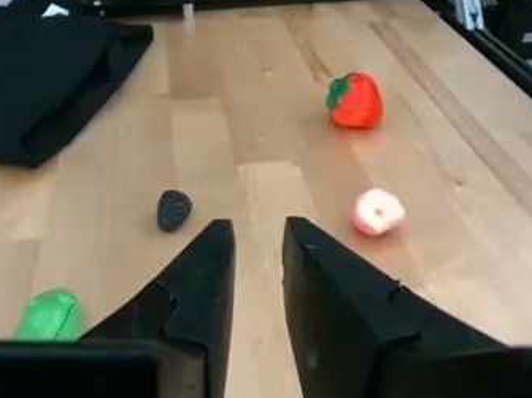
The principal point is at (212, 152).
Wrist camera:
Express the dark berry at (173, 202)'s location in a fingertip-centered frame whose axes match the camera (x right, y down, z forward). Units: centimeters. (-3.6, 1.4, 23.4)
